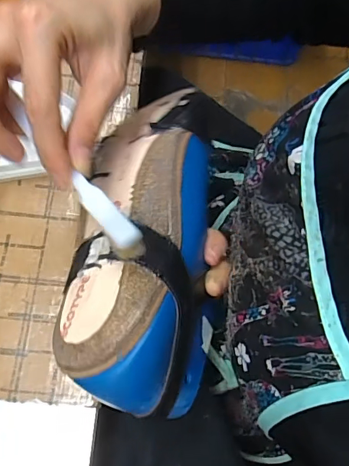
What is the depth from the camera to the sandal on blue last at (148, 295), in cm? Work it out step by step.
Edge pixels: (178, 92), (140, 418)
Actual size parallel to the image plane ≈ 20.2 cm
Apparent size = √((178 - 140)² + (418 - 92)²) = 328 px
Focal length ≈ 440 px
Distance from the camera = focal length · actual size / apparent size = 440 · 20.2 / 328 = 27.1 cm
